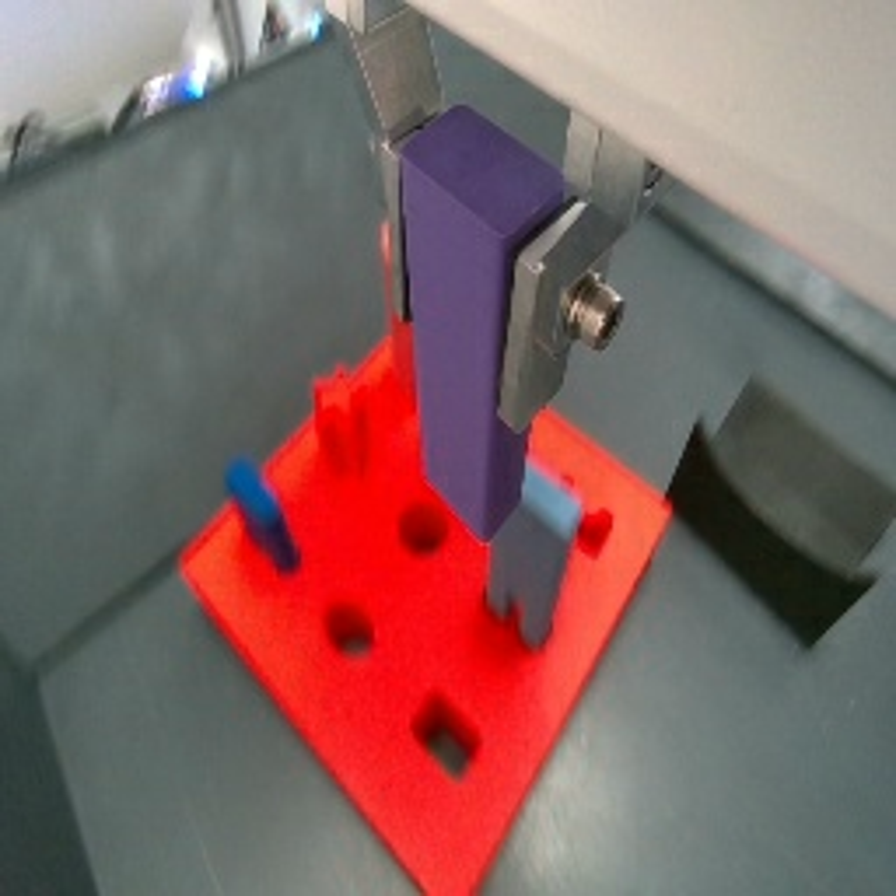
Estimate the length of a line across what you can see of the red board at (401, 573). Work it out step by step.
True size ≈ 23.0 cm
Edge pixels: (271, 462), (567, 713)
Size in pixels = √((567 − 271)² + (713 − 462)²) = 388 px
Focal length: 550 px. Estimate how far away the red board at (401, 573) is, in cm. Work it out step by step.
Distance from the camera = focal length × true size / size in pixels = 550 × 23.0 / 388 = 32.6 cm
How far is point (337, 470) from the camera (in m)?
0.373
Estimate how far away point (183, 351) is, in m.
0.402
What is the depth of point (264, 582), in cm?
34.4
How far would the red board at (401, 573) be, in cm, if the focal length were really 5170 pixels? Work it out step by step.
Distance from the camera = focal length × true size / size in pixels = 5170 × 23.0 / 388 = 306.5 cm
